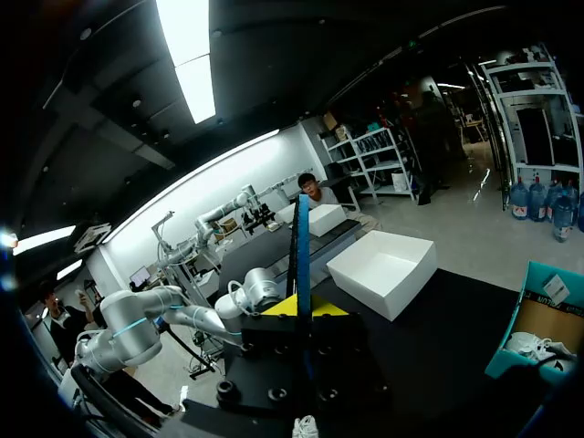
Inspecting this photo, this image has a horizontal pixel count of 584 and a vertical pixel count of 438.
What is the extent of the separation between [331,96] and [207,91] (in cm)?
354.4

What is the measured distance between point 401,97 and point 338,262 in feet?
10.85

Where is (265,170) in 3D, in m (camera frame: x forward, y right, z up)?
(4.610, -1.018, 1.371)

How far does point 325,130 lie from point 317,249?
14.888ft

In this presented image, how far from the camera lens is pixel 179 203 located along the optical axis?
398.0 cm

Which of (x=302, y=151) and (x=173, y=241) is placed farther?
(x=302, y=151)

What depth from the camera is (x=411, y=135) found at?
2.88 meters

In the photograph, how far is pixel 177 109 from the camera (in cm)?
232.5

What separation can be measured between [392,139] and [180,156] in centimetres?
470.2

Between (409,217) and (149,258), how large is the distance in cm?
598.9

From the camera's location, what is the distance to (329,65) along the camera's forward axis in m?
2.74

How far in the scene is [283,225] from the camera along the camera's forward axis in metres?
2.44

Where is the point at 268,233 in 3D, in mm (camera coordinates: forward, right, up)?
(2453, -478, -108)

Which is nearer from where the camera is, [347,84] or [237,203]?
[237,203]

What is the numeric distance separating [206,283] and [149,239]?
3.16 m

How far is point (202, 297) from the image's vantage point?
189.7cm

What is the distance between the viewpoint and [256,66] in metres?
2.34

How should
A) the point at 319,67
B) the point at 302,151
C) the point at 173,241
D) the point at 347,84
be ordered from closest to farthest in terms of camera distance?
the point at 319,67, the point at 347,84, the point at 173,241, the point at 302,151

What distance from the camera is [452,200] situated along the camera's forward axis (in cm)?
244.8

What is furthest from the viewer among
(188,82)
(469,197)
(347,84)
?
(347,84)

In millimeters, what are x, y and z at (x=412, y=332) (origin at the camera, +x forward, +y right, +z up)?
(470, 341, -343)

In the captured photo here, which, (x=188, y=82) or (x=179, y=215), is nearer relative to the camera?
(x=188, y=82)

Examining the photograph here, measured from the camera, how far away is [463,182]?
8.841 feet
